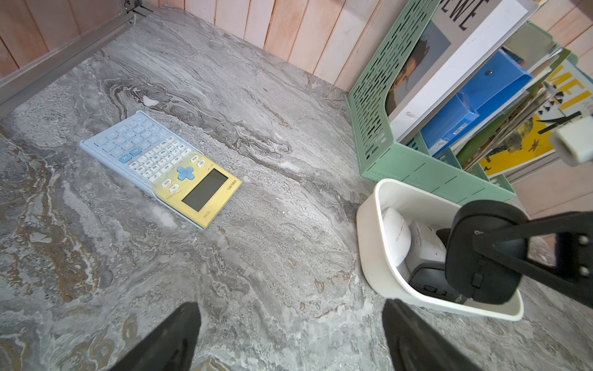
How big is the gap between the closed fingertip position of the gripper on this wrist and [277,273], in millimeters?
160

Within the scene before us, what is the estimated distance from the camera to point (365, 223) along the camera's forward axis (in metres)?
0.304

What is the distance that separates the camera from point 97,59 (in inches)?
12.13

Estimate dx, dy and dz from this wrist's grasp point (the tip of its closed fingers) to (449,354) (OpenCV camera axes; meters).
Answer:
(0.047, -0.005, -0.034)

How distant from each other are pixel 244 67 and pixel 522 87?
1.532ft

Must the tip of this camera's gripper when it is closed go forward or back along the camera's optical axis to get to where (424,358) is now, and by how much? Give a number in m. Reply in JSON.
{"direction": "back", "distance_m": 0.028}

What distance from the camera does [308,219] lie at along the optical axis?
0.304 metres

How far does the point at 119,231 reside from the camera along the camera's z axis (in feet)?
0.690

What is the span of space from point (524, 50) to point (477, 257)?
1.077 feet

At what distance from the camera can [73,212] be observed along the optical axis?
20.4 cm

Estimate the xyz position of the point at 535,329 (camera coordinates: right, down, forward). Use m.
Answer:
(0.438, 0.233, 0.371)

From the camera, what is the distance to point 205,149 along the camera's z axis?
11.82 inches

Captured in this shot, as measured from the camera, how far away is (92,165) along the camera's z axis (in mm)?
232

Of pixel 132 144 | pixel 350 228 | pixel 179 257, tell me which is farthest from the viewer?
pixel 350 228

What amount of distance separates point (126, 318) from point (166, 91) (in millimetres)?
293

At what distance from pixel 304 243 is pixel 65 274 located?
23.8 centimetres

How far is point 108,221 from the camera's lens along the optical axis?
211 millimetres

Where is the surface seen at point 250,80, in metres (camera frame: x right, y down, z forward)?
(-0.083, -0.210, 0.427)

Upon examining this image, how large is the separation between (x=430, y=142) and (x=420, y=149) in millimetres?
18

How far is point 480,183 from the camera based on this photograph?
40.4 cm

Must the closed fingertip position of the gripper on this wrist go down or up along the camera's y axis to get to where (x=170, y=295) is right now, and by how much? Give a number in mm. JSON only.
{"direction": "down", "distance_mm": 45}

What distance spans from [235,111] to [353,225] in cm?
26.9

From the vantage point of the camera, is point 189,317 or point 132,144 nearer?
point 189,317

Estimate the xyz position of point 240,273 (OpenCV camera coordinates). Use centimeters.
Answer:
(-5.7, 8.8, 23.3)

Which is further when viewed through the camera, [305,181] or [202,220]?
[305,181]

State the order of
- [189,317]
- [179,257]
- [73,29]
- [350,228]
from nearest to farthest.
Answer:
[189,317] < [179,257] < [350,228] < [73,29]

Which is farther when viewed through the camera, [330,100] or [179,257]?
[330,100]
